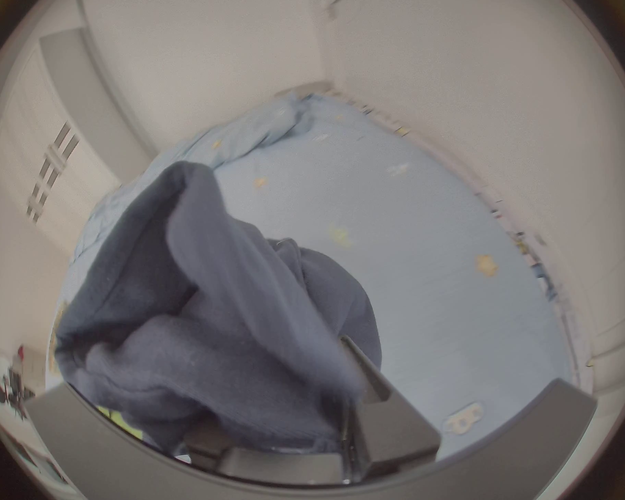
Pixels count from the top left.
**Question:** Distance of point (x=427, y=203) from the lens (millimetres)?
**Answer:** Depth: 267 millimetres.

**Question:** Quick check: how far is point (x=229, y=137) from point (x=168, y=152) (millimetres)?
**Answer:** I'd say 394 millimetres.

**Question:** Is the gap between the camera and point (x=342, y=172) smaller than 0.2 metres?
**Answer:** No

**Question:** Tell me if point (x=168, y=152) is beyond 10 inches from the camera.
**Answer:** Yes

